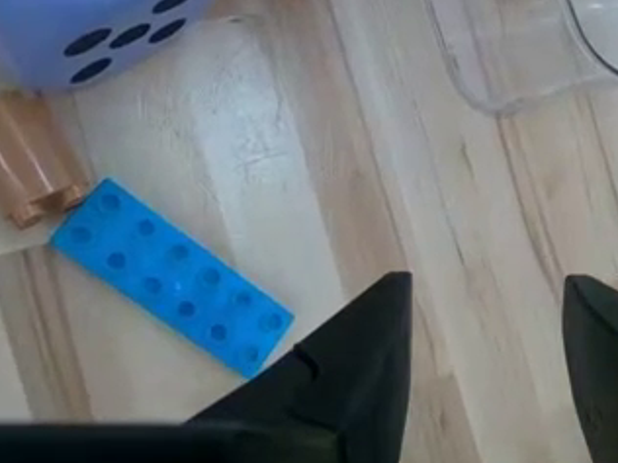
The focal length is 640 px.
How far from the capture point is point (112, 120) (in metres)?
0.28

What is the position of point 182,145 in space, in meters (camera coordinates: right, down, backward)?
(-0.053, -0.038, -0.289)

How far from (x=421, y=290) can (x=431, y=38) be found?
0.13 metres

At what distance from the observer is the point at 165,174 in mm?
286

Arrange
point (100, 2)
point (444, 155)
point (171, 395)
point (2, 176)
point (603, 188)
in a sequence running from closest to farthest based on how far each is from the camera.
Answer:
1. point (100, 2)
2. point (2, 176)
3. point (171, 395)
4. point (444, 155)
5. point (603, 188)

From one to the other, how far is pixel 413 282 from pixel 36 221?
165 mm

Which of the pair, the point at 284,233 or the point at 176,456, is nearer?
the point at 176,456

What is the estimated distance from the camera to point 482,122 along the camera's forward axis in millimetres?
336

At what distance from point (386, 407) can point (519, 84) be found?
1.000 ft

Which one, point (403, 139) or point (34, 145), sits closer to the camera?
point (34, 145)

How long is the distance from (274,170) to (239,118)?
28mm

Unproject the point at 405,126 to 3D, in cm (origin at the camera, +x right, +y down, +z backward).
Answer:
(5.0, -5.4, -32.2)

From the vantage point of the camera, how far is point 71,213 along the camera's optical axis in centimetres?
26.5

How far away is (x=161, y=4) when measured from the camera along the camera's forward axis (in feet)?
0.76

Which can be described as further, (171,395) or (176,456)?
(171,395)

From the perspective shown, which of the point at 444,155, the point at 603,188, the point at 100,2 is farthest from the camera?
the point at 603,188

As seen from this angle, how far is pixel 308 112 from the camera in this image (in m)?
0.31

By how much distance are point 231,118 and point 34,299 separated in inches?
4.20

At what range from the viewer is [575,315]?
9.3 cm

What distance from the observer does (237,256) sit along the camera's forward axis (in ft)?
0.96

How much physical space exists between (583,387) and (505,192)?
260 mm

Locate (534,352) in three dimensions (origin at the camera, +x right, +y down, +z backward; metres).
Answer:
(0.122, 0.066, -0.335)

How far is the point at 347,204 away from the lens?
1.014 ft
